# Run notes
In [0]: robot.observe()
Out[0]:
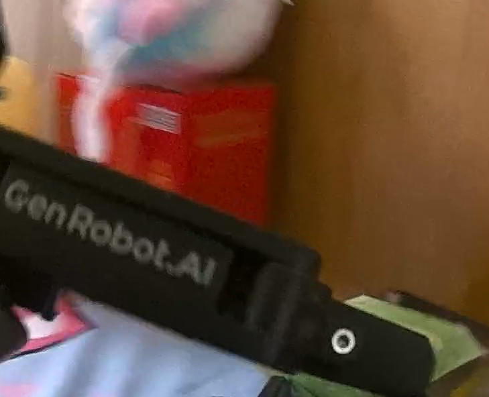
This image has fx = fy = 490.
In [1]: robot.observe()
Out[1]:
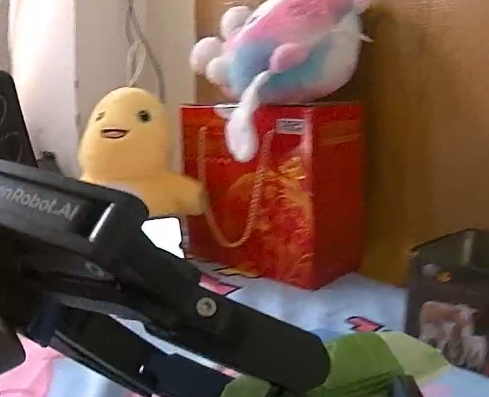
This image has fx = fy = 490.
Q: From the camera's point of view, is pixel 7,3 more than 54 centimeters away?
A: Yep.
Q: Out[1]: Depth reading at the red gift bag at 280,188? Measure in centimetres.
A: 51.3 centimeters.
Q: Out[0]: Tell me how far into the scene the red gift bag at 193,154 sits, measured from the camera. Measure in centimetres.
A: 34.8 centimeters.
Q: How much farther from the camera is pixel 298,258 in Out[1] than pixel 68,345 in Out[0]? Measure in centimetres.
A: 17.1 centimeters.
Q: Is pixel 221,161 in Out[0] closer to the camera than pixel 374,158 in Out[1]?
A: Yep.
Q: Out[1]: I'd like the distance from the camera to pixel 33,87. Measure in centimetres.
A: 91.3 centimeters.
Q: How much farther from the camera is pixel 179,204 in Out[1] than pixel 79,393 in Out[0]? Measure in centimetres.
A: 27.8 centimeters.
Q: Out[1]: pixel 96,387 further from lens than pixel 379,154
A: Nope.
